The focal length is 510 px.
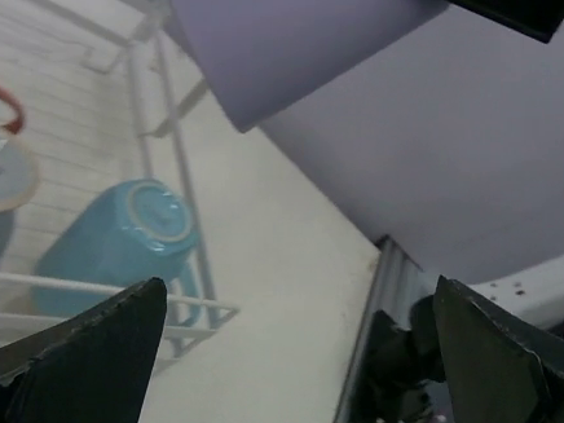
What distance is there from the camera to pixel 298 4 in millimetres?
227

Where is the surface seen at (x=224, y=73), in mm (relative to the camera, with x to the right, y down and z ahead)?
(-26, -63, 234)

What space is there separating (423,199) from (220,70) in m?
0.67

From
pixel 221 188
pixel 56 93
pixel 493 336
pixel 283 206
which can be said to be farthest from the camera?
pixel 283 206

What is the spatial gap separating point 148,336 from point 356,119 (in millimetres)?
720

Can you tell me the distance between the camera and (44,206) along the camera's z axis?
47.4 cm

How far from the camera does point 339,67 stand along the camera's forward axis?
250 millimetres

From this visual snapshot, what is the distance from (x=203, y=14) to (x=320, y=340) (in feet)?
1.54

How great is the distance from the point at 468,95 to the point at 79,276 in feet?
2.04

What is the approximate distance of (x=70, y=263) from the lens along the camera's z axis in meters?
0.34

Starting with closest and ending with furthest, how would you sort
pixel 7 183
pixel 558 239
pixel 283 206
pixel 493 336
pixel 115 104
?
pixel 493 336 → pixel 7 183 → pixel 115 104 → pixel 283 206 → pixel 558 239

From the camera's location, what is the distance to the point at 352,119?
2.695ft

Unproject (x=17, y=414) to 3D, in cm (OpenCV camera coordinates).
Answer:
(-4.2, 3.3, 8.3)

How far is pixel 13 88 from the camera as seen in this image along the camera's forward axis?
532mm

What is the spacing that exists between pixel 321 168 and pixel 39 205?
0.51 m

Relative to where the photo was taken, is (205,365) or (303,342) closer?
(205,365)

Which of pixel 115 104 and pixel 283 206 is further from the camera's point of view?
pixel 283 206

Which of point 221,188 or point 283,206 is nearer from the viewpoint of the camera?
point 221,188

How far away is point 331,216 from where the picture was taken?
81.6cm

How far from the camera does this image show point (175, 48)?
2.591ft

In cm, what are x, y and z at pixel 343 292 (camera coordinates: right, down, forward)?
(8.8, 11.6, 71.0)

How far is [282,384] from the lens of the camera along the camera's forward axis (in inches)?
21.05

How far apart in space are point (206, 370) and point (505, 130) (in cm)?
56.4
